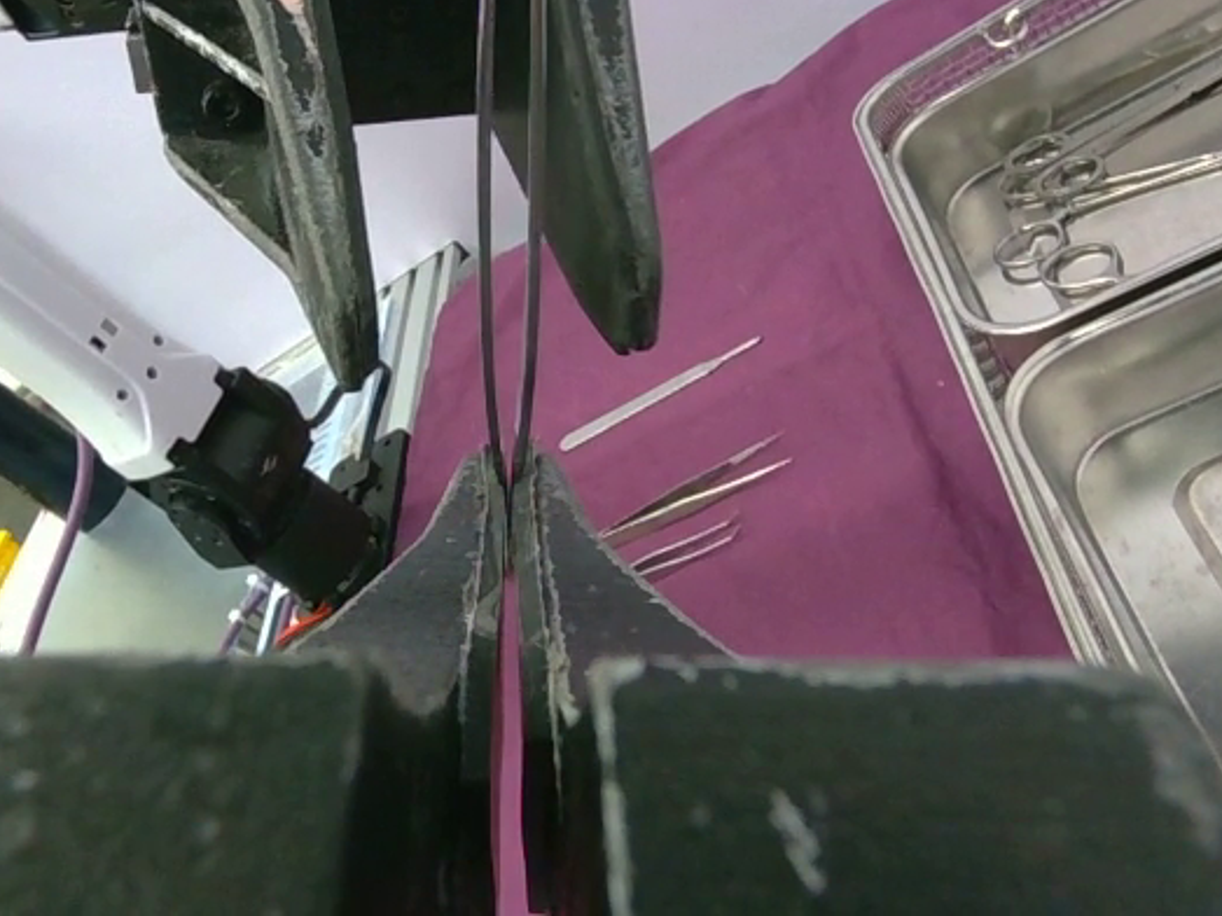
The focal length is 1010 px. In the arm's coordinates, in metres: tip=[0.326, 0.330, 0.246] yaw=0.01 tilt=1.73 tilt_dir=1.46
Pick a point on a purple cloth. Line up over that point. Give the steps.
Purple cloth: pixel (875, 566)
Spot straight below the gripper: (512, 472)
Error right in the image ~ -0.006 m (as if seen from straight overhead; perspective puts the point's pixel right of the landing spot)
Error up in the image ~ 0.138 m (as if seen from straight overhead; perspective puts the point's pixel below the landing spot)
Image right, in the arm's axes = (cos(yaw), sin(yaw)) = (cos(0.01), sin(0.01)) = (1.000, 0.010)
Image up, in the arm's axes = (-sin(yaw), cos(yaw)) = (-0.010, 1.000)
Move = error right * image right + error up * image up = -0.006 * (1.000, 0.010) + 0.138 * (-0.010, 1.000) = (-0.007, 0.138) m
Goal = tip + move = (0.326, 0.330) + (-0.007, 0.138) = (0.319, 0.468) m
Distance to move = sqrt((-0.007)**2 + 0.138**2) = 0.138 m
Lined up to begin with (within 0.02 m)? 0.138 >= 0.02, so no
